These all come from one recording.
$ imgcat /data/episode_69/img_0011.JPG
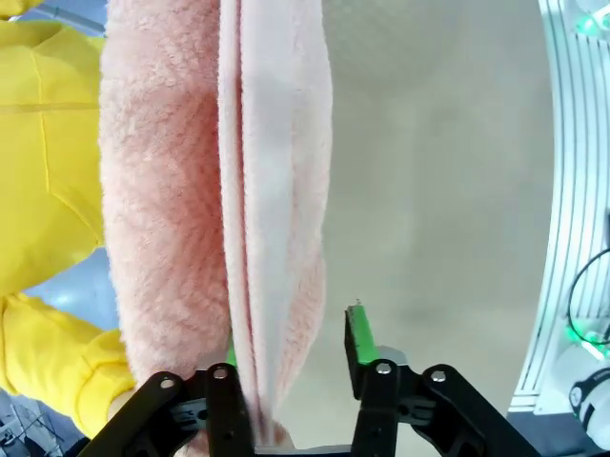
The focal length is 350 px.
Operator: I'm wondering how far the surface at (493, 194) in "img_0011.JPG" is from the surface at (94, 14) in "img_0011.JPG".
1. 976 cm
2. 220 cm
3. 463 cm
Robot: 2
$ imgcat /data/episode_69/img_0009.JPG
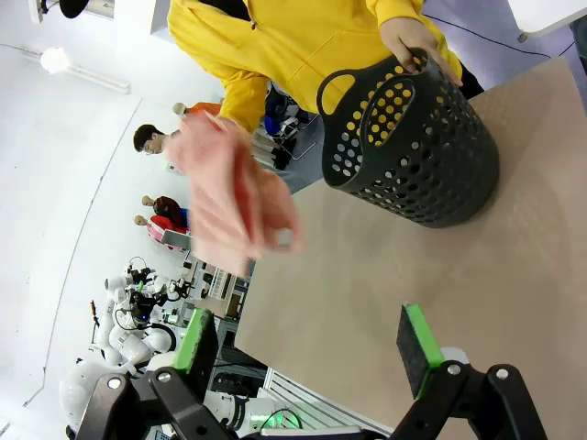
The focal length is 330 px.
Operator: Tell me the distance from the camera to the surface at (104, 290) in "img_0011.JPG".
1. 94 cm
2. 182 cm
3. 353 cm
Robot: 2
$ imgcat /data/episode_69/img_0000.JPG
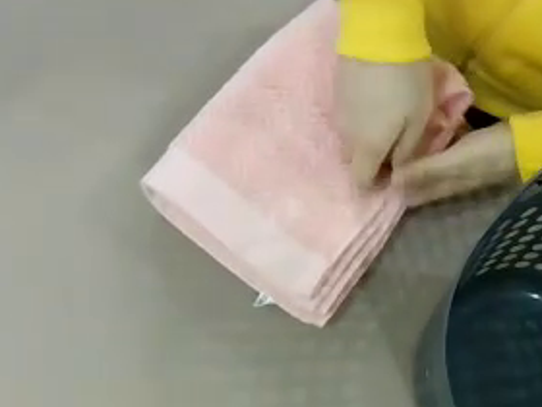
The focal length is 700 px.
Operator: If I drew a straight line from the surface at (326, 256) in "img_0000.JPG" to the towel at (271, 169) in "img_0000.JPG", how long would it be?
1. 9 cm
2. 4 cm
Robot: 1
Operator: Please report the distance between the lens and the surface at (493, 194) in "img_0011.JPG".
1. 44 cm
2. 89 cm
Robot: 1
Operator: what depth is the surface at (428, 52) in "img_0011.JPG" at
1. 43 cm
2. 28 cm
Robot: 1
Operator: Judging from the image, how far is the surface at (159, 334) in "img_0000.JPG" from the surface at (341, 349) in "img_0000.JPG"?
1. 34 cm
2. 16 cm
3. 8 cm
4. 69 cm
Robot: 2
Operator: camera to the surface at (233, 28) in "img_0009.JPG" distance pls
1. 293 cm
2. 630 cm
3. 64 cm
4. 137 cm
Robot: 3
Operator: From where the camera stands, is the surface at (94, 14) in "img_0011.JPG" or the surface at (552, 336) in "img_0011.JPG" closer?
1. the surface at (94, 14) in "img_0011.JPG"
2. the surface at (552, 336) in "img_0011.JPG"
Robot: 2
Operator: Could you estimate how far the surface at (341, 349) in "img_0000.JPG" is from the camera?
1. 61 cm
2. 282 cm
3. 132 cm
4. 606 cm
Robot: 1
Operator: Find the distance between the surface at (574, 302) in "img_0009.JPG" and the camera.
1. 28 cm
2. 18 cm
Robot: 1
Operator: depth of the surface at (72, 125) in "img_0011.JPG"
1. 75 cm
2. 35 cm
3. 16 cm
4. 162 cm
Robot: 2
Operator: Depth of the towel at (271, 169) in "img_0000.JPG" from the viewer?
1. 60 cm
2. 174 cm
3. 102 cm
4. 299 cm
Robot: 1
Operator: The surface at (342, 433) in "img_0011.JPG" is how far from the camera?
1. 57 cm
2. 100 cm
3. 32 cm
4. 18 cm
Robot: 1
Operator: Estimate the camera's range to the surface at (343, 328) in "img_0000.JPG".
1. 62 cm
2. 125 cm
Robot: 1
